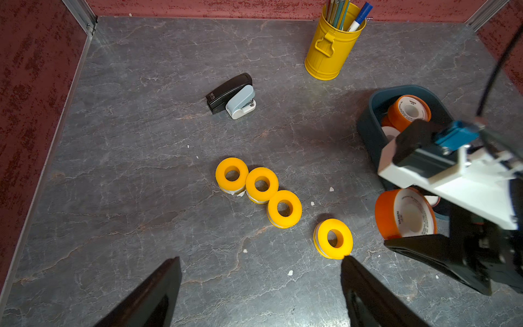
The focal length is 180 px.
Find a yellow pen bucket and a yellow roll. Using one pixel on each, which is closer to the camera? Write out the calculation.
Yellow pen bucket: at (333, 42), depth ≈ 36.7 cm
Yellow roll: at (286, 196), depth ≈ 31.6 cm
Compare the depths: 31.6 < 36.7
Closer: yellow roll
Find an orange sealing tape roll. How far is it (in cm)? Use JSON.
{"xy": [404, 212], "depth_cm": 21.7}
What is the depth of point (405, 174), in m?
0.15
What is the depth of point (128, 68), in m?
0.42
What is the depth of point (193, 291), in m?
0.28
